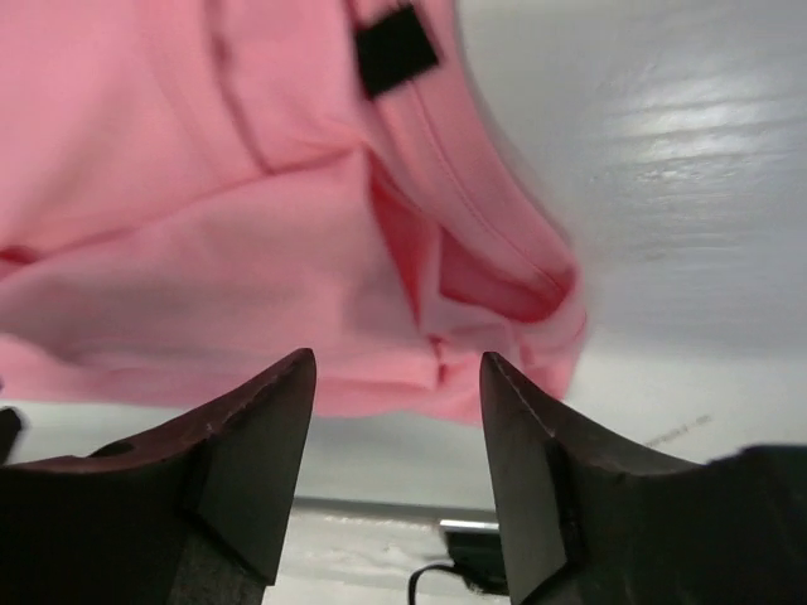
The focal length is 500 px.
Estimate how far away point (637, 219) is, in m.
0.137
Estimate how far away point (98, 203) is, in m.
0.170
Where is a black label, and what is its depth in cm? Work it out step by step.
Pixel: (395, 48)
Opposite edges: (358, 67), (425, 32)
Apparent size = √((425 - 358)² + (67 - 32)²) = 76 px
Real size ≈ 1.8 cm
Depth = focal length · real size / apparent size = 500 · 1.8 / 76 = 11.8 cm
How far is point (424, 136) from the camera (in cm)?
13.1
